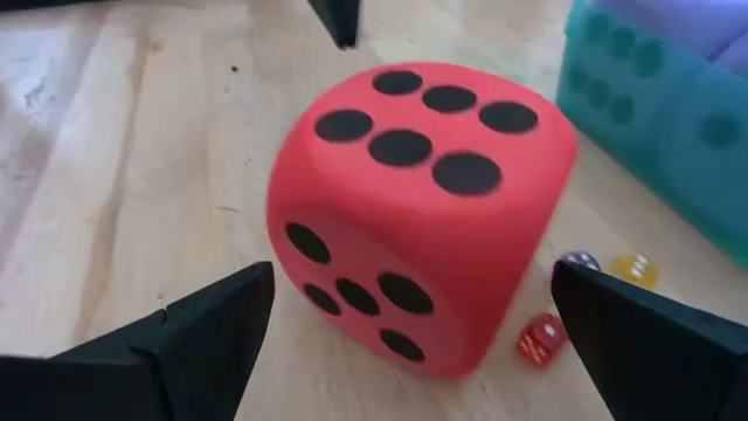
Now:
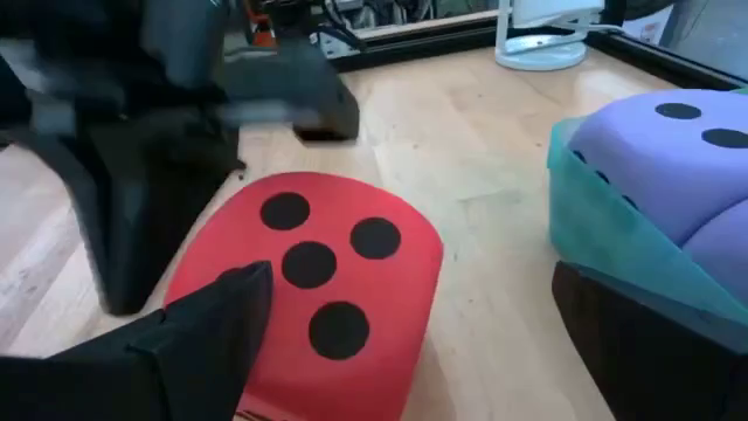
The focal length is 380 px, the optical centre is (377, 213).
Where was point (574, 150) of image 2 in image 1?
[599, 11]
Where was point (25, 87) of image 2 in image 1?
out of view
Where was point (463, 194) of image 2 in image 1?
hidden
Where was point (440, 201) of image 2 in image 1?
hidden
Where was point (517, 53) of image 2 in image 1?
out of view
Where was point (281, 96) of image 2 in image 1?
moved
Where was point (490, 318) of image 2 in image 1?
hidden
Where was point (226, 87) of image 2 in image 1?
moved
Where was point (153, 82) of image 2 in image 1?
moved
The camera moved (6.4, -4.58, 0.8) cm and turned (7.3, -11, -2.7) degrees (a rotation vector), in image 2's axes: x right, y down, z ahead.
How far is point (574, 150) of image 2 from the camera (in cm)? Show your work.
Match in image 1: (599, 11)
Lens distortion: small
Corrected for the turn = (599, 11) rotated by (-7.3, 11, 2.7) degrees = (702, 59)
Disparity in x = 702 - 574 = 128 px
Pixels from centre = 702 - 377 = 325 px
Depth = (focal length * move right - pixels from centre * move ahead) / disparity = (380 * 6.4 - 325 * 0.8) / 128 = (2432 - 260) / 128 = 2172 / 128 = 17.0 cm
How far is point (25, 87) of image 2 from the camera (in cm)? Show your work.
Match in image 1: out of view, so can't triangulate
Depth by eye ≈ 13.6 cm
